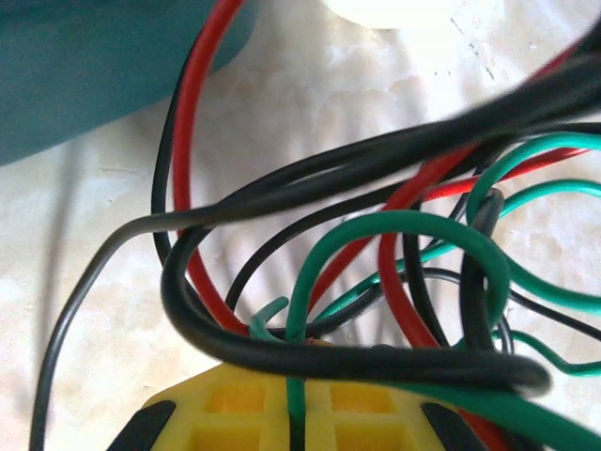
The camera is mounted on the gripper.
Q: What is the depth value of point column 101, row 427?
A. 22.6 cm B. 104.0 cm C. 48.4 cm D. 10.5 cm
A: D
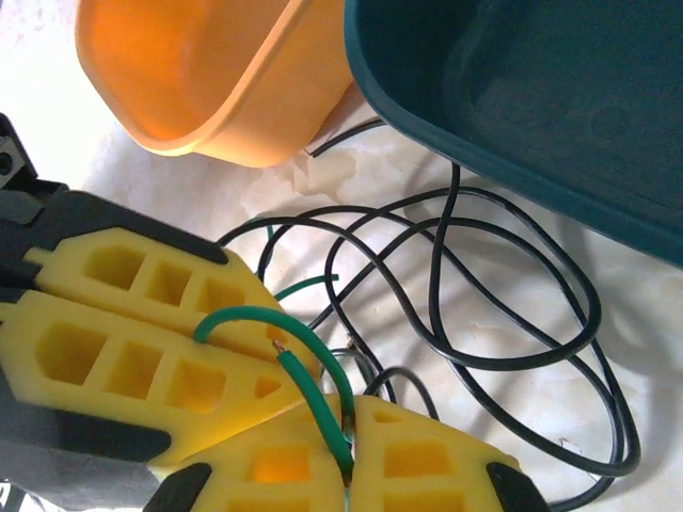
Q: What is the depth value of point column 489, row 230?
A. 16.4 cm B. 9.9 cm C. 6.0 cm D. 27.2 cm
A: A
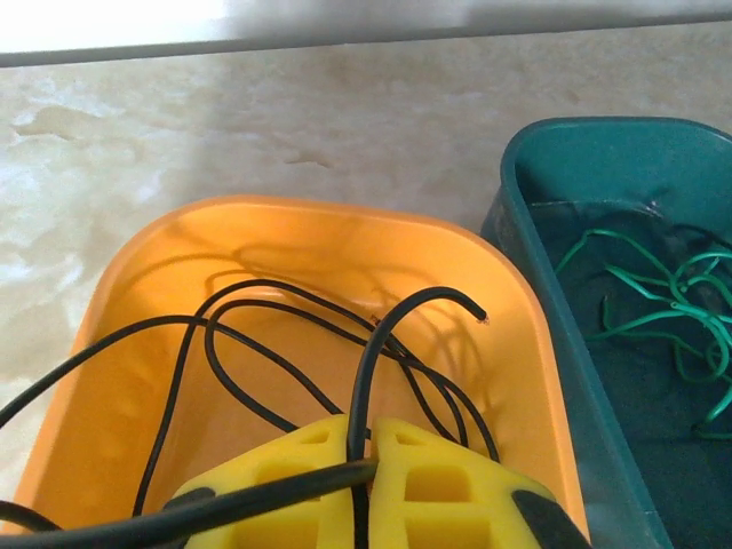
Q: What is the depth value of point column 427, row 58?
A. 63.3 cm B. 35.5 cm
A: B
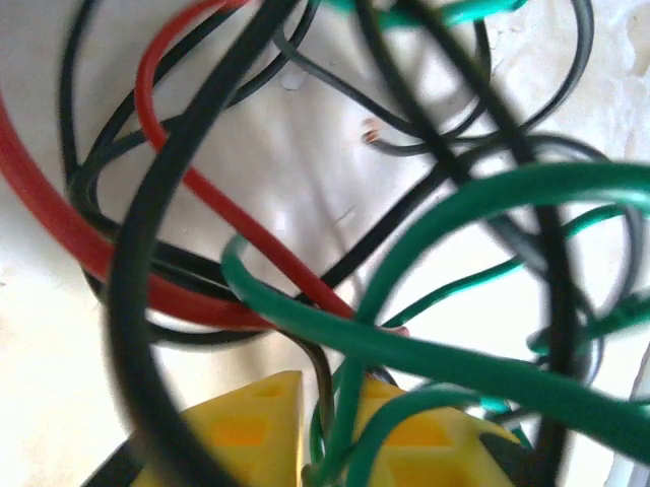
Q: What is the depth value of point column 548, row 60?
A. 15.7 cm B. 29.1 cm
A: A
